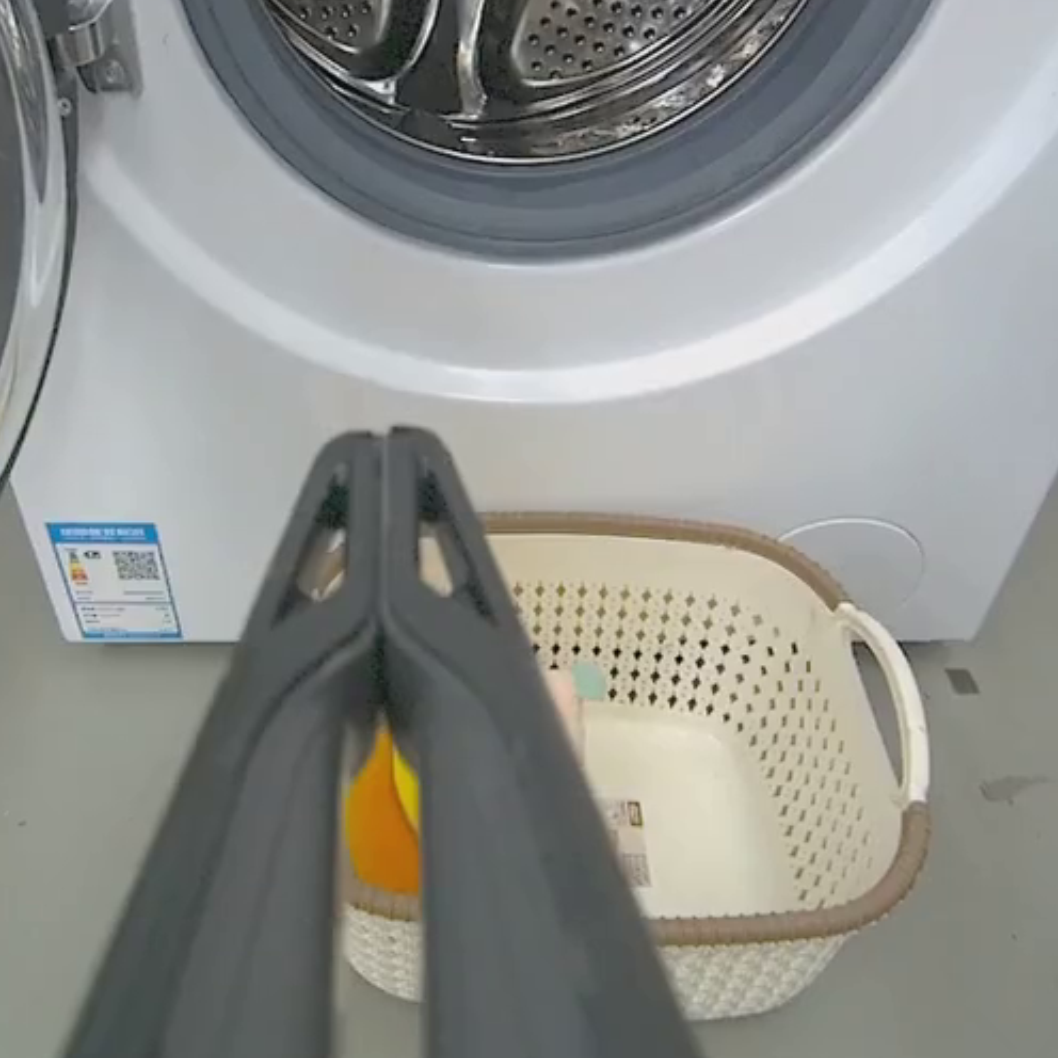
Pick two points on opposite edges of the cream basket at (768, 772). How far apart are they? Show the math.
Actual span: about 23.9 cm
Edge pixels: (665, 522), (841, 946)
Apparent span = sqrt((841 - 665)^2 + (946 - 522)^2) = 459 px
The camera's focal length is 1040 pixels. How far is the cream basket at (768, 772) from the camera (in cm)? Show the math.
Distance = focal length * actual span / apparent span = 1040 * 23.9 / 459 = 54.2 cm
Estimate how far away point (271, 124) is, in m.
0.494
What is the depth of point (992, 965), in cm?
54.6
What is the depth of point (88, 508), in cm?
62.3
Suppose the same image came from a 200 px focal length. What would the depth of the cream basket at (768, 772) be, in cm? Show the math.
Distance = focal length * actual span / apparent span = 200 * 23.9 / 459 = 10.4 cm
